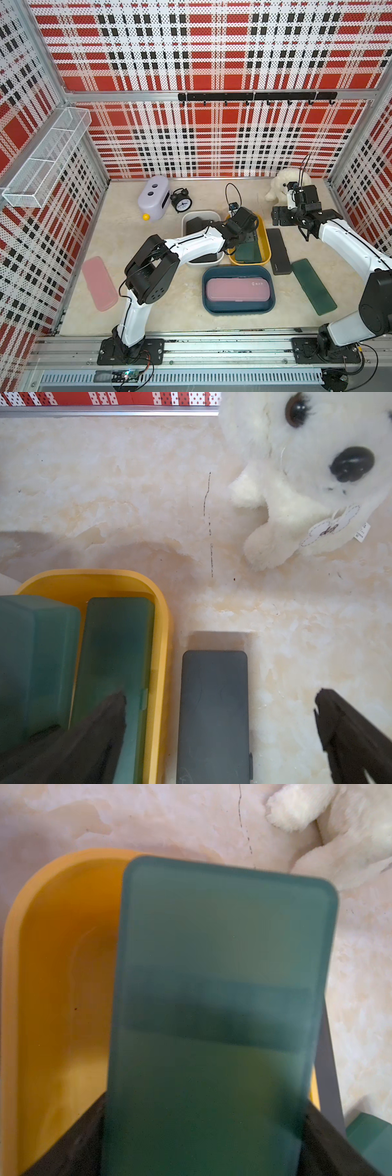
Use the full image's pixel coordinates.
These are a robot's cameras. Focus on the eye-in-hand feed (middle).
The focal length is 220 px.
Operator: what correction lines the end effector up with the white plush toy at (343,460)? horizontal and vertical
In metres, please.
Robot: Right 0.063 metres; up 0.091 metres.
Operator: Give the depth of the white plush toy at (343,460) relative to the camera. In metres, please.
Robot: 0.112 metres.
